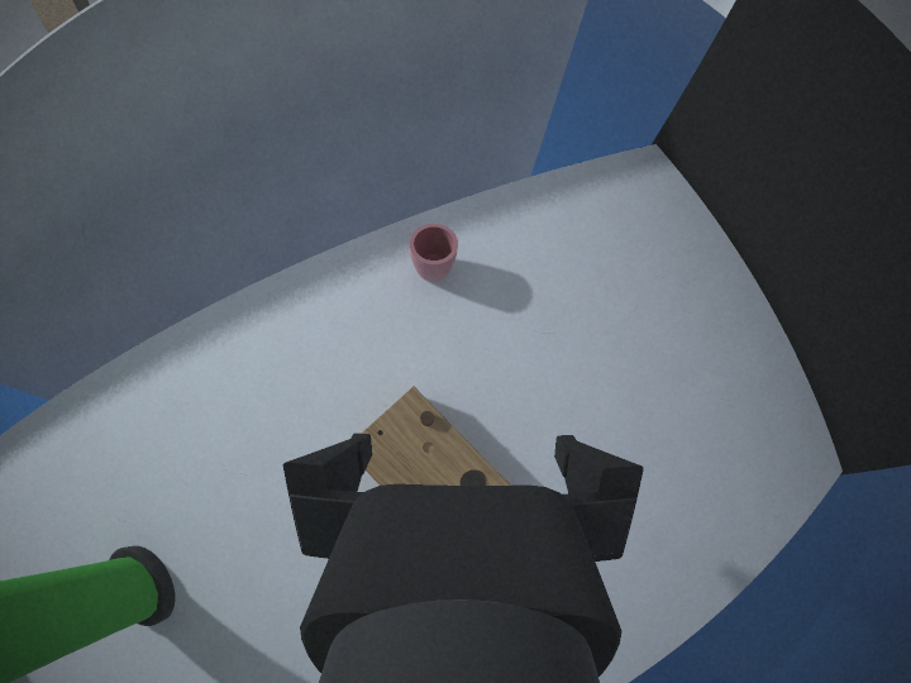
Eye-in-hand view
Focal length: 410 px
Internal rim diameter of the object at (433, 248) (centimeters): 3.8
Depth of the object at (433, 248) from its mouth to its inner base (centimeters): 4.4
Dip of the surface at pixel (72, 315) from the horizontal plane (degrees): 90
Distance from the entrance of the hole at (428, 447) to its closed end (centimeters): 0.3
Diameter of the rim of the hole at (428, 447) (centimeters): 0.9
